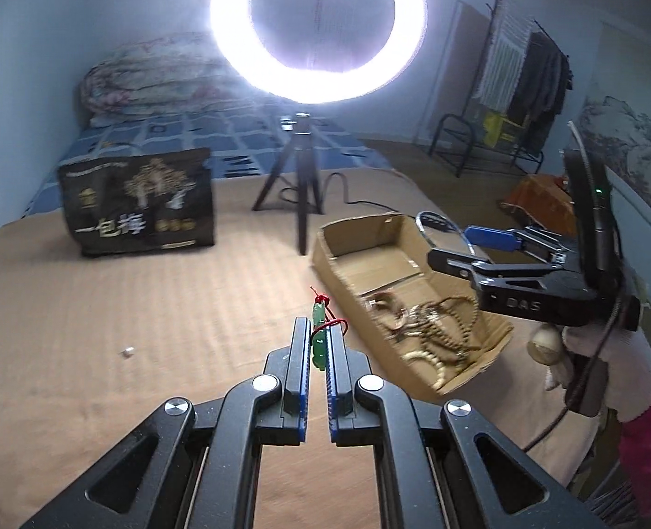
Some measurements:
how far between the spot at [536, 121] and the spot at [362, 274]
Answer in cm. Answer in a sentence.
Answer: The distance separating the spot at [536, 121] and the spot at [362, 274] is roughly 226.0 centimeters.
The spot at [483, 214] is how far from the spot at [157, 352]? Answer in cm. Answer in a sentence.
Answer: The segment joining the spot at [157, 352] and the spot at [483, 214] has a length of 164.5 centimeters.
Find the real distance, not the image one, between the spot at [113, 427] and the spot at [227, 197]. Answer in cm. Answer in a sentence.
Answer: Going straight from the spot at [113, 427] to the spot at [227, 197] covers 41.9 centimeters.
